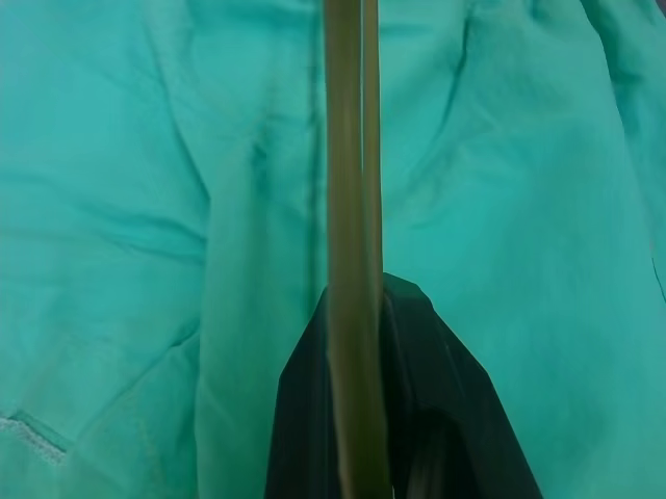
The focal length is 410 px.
What is the depth value of the point at x=103, y=51? Report lengths in centimeters.
Answer: approx. 20.4 cm
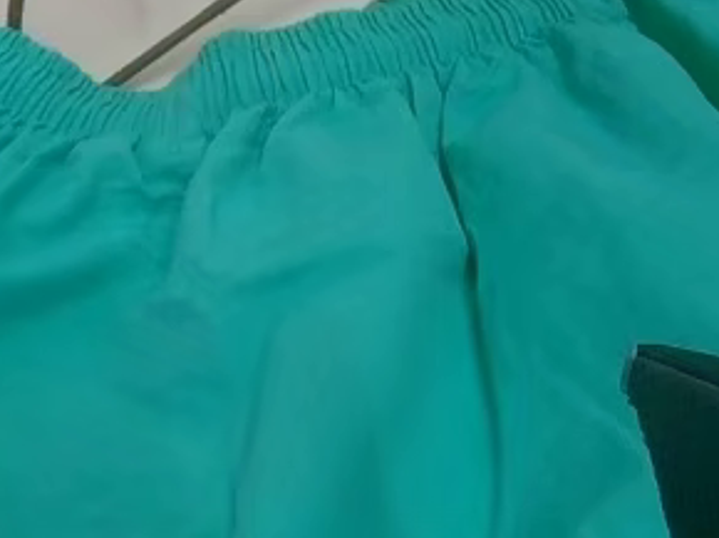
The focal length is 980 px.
What is the depth value of the point at x=464, y=407? Report lengths in centimeters.
Answer: approx. 20.8 cm
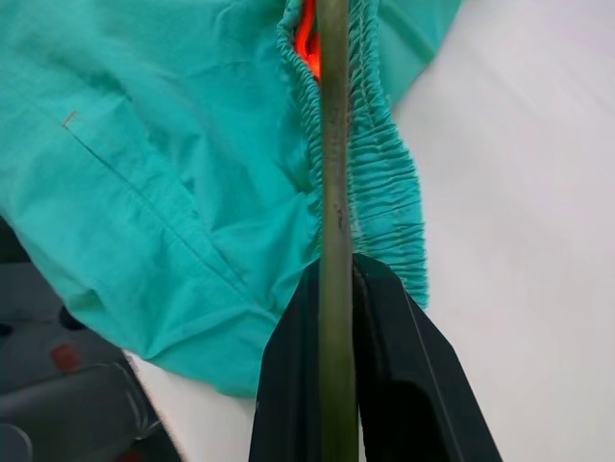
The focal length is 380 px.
What is the depth value of the point at x=213, y=302? Report lengths in centimeters.
Answer: approx. 14.0 cm
